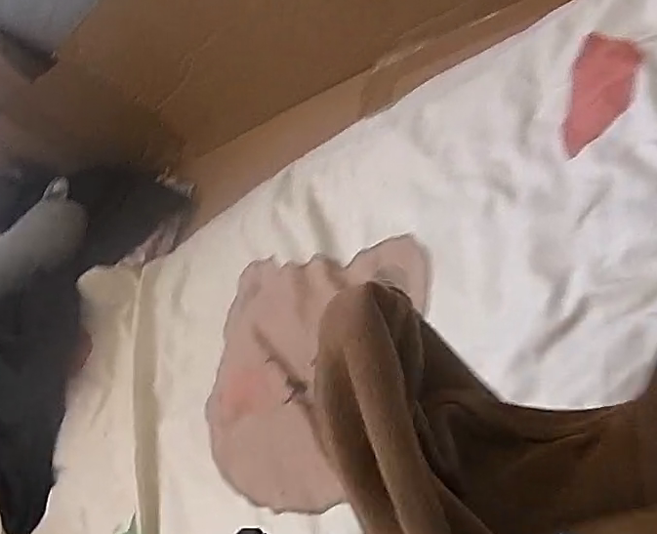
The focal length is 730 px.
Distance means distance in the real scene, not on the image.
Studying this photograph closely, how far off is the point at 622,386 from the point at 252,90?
21.34 inches

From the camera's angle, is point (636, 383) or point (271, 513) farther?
point (271, 513)

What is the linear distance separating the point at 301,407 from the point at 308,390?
0.012m

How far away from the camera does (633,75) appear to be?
35.6cm

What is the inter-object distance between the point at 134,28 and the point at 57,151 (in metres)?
0.245

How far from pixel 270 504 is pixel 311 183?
25.3cm

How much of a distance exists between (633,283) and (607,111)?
110 millimetres

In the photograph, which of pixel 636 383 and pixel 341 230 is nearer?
pixel 636 383

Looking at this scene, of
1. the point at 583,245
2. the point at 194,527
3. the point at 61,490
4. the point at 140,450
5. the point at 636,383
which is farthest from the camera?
the point at 61,490

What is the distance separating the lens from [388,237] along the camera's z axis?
45.4 centimetres

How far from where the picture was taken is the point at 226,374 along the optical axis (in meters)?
0.519

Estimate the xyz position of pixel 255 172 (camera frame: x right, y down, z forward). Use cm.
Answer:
(-7.2, -9.4, 71.8)

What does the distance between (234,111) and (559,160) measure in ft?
1.536

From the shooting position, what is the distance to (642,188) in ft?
1.051

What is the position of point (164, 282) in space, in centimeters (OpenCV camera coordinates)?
(-15.3, 1.2, 67.6)

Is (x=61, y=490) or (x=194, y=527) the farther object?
(x=61, y=490)

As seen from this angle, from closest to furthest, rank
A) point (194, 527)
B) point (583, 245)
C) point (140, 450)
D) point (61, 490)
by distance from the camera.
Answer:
point (583, 245) → point (194, 527) → point (140, 450) → point (61, 490)

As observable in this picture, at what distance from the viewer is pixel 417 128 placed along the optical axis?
1.616 feet

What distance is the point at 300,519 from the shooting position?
389 millimetres

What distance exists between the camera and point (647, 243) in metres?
0.304

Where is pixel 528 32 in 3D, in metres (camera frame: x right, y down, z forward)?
(0.125, -0.156, 0.449)

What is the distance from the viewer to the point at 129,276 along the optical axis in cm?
72.8

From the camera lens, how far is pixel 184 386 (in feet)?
1.844
